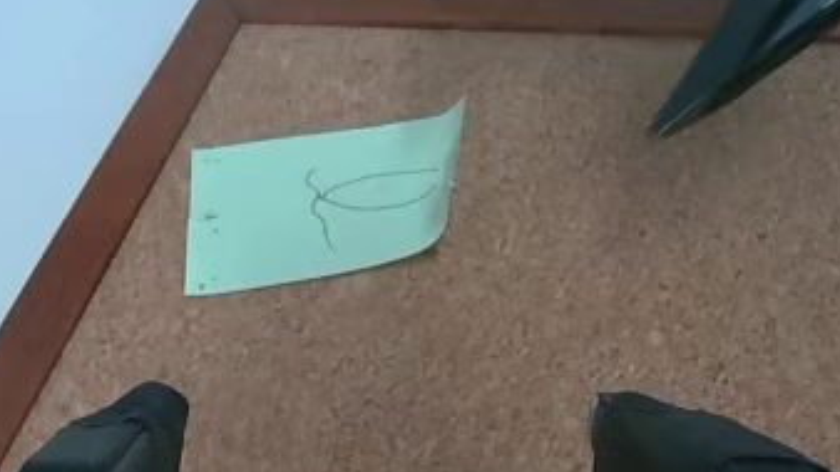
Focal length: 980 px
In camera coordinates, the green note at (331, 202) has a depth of 24 centimetres.
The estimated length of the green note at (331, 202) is 6 centimetres.
